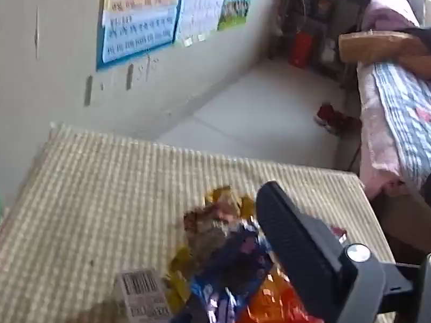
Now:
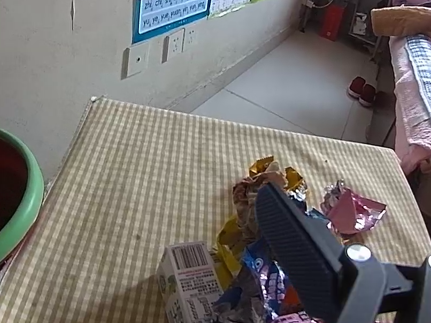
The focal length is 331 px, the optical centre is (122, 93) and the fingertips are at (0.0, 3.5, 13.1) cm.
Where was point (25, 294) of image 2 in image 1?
out of view
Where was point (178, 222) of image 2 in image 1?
[132, 248]
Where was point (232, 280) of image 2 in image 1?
[182, 306]
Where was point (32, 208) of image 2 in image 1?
out of view
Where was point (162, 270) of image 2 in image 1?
[114, 296]
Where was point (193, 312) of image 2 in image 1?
out of view
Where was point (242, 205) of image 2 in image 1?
[192, 234]
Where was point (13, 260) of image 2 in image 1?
out of view
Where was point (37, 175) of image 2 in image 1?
out of view
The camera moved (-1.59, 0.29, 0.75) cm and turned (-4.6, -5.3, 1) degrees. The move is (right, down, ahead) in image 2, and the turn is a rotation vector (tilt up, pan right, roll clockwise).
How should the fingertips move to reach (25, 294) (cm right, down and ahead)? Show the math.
In image 1: out of view, so can't triangulate
Depth ≈ 25.4 cm
Right of the camera ≈ -8.9 cm
Down from the camera ≈ 18.6 cm
From the fingertips = (right, down, depth) − fingertips = (-8.9, 18.6, 25.4) − (0.0, 3.5, 13.1) = (-8.9, 15.1, 12.3) cm
Would closing now pinch that exact spot? no
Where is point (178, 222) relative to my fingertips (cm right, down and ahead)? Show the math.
In image 1: (132, 248)
Lens distortion: too large to triangulate
Depth ≈ 34.2 cm
Right of the camera ≈ 6.2 cm
Down from the camera ≈ 14.3 cm
From the fingertips = (right, down, depth) − fingertips = (6.2, 14.3, 34.2) − (0.0, 3.5, 13.1) = (6.2, 10.8, 21.1) cm
Would closing now pinch that exact spot? no
